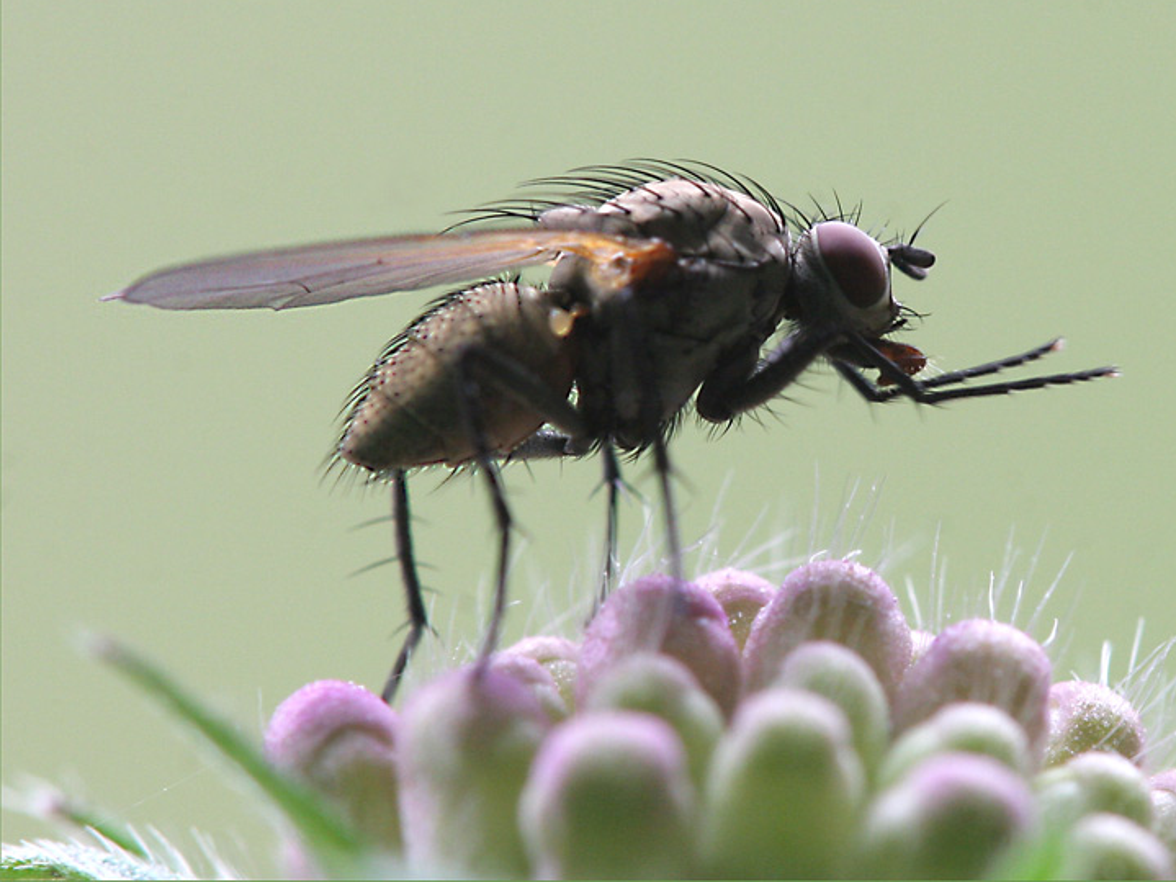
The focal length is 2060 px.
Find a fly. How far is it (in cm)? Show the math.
Location: (596, 333)
Edge pixels: (121, 300), (1111, 373)
Size in pixels = √((1111 - 121)² + (373 - 300)²) = 993 px
Real size ≈ 1.0 cm
Distance = focal length · real size / size in pixels = 2060 · 1.0 / 993 = 2.1 cm
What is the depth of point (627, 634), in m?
0.017
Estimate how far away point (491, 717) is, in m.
0.016
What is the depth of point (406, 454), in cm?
2.0
